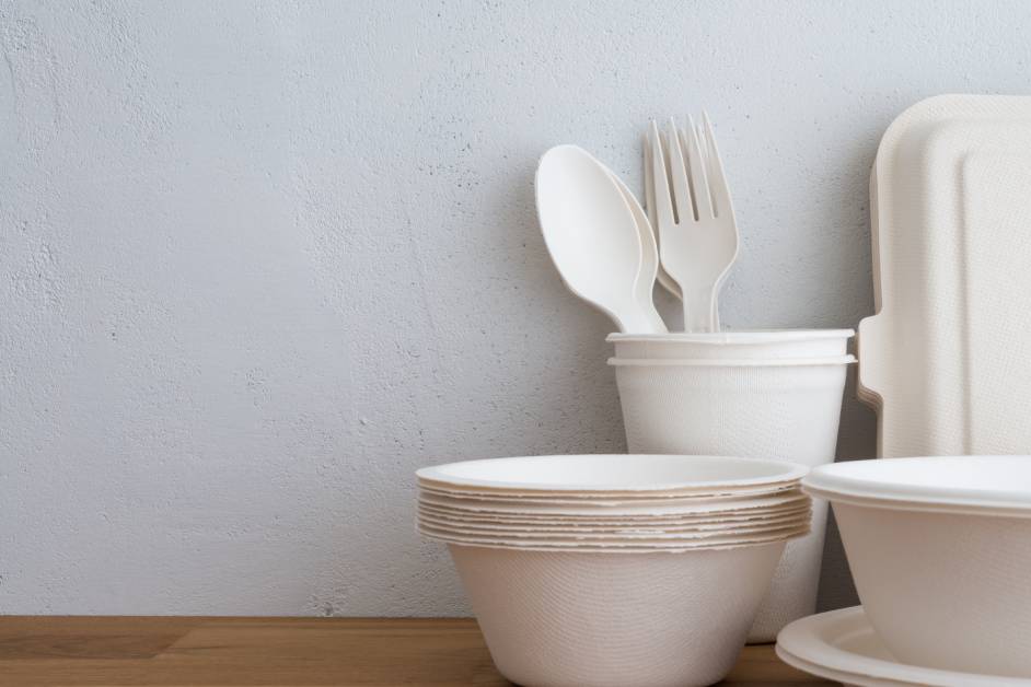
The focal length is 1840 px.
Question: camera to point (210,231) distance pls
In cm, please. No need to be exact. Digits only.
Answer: 71

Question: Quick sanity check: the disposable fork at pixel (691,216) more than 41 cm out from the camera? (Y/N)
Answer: Y.

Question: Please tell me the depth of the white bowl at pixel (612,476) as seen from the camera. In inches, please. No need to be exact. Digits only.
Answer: 25

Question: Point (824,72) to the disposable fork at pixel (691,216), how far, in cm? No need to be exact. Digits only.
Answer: 8

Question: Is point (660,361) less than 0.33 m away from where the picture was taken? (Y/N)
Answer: N.

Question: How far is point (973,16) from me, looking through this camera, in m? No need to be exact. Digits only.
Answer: 0.72

